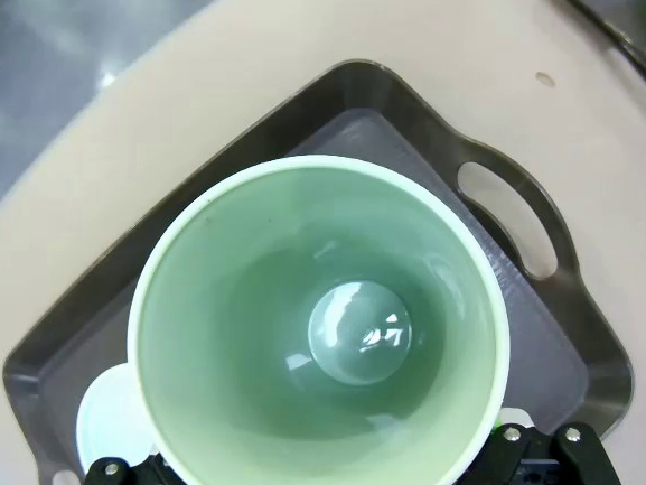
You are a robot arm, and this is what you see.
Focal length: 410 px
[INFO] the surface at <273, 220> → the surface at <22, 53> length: 2545 millimetres
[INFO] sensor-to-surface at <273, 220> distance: 108 millimetres
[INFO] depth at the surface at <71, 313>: 258 millimetres
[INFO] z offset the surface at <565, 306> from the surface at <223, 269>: 101 millimetres
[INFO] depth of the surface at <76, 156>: 305 millimetres
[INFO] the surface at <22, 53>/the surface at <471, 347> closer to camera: the surface at <471, 347>
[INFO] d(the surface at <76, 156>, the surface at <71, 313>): 139 millimetres
